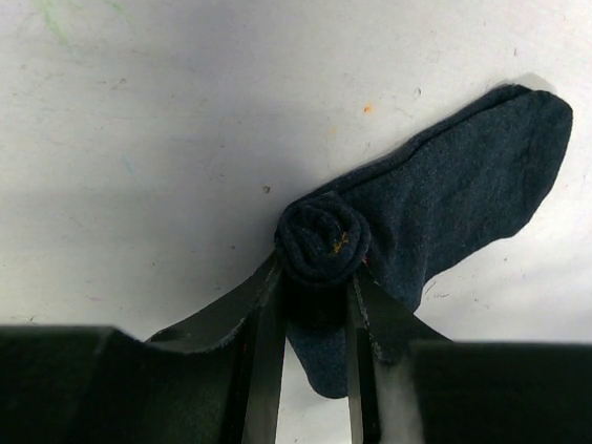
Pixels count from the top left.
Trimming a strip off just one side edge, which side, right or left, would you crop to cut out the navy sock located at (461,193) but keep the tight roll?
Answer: right
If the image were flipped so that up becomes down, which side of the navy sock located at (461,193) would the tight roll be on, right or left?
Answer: left
